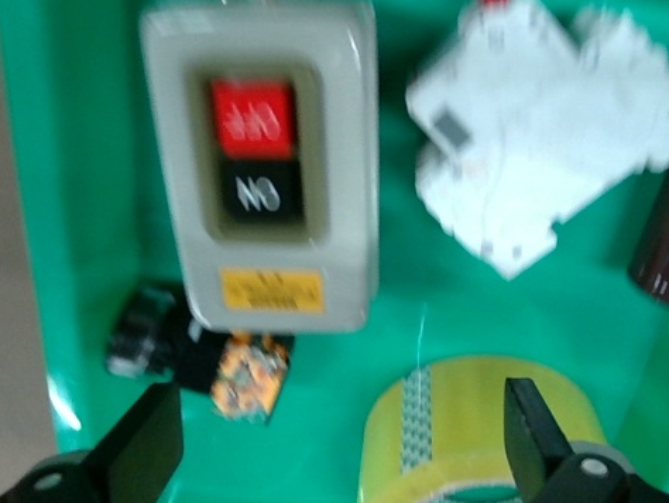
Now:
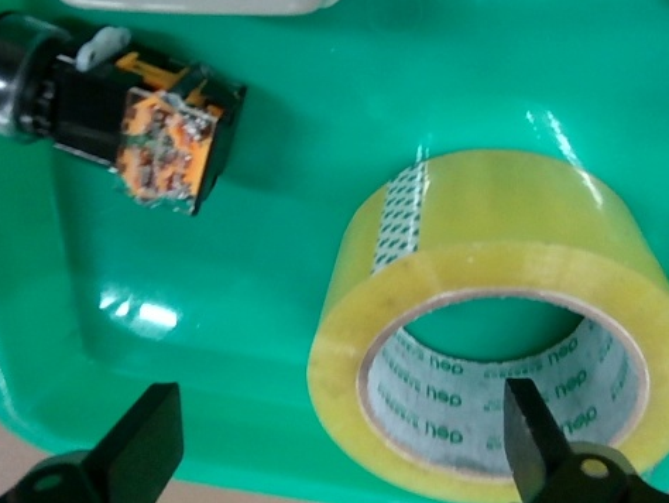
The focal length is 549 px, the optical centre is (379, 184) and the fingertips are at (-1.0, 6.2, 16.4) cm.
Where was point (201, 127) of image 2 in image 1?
[273, 368]
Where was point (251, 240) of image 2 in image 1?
[299, 423]
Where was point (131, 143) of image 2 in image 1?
[222, 378]
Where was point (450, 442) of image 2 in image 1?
out of view
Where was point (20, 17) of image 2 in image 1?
[145, 292]
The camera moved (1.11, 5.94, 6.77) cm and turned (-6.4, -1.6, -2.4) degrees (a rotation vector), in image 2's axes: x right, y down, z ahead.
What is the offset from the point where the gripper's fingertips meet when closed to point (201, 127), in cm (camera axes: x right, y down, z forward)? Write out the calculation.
In image 1: (273, 368)
Lens distortion: small
Corrected for the turn = (273, 368) rotated by (6.4, 1.6, 2.4) degrees = (286, 297)
Shift in y = 297 - 127 = 170 px
Pixels from centre = 297 - 184 = 113 px
Depth = (focal length * move down - pixels from centre * move ahead) / shift = (549 * 5.94 - 113 * 6.77) / 170 = (3261.06 - 765.01) / 170 = 2496.05 / 170 = 14.7 cm
Right of the camera = (x - centre x) * depth / focal length = (201 - 379) * 14.7 / 549 = -4.8 cm
Down from the camera = (y - centre y) * depth / focal length = (127 - 184) * 14.7 / 549 = -1.5 cm
Offset = (right, down, depth) - fingertips = (-4.8, -1.5, 14.7) - (-1.0, 6.2, 16.4) = (-3.8, -7.7, -1.7) cm
Between the fingers? no
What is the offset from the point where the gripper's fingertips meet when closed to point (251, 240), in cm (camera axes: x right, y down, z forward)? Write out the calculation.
In image 1: (299, 423)
Lens distortion: small
Corrected for the turn = (299, 423) rotated by (6.4, 1.6, 2.4) degrees = (309, 349)
Shift in y = 349 - 240 = 109 px
Pixels from centre = 349 - 184 = 165 px
Depth = (focal length * move down - pixels from centre * move ahead) / shift = (549 * 5.94 - 165 * 6.77) / 109 = (3261.06 - 1117.05) / 109 = 2144.01 / 109 = 19.7 cm
Right of the camera = (x - centre x) * depth / focal length = (251 - 379) * 19.7 / 549 = -4.6 cm
Down from the camera = (y - centre y) * depth / focal length = (240 - 184) * 19.7 / 549 = 2.0 cm
Offset = (right, down, depth) - fingertips = (-4.6, 2.0, 19.7) - (-1.0, 6.2, 16.4) = (-3.6, -4.2, 3.3) cm
Between the fingers? no
